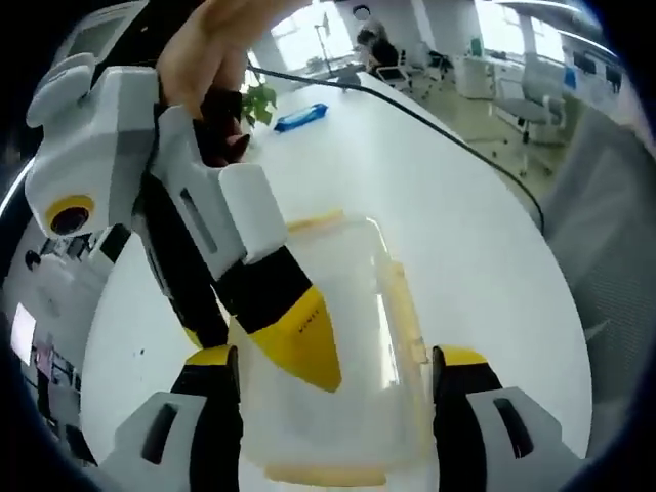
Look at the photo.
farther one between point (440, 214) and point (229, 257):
point (440, 214)
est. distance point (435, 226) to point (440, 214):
19 mm
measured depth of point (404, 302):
182 mm
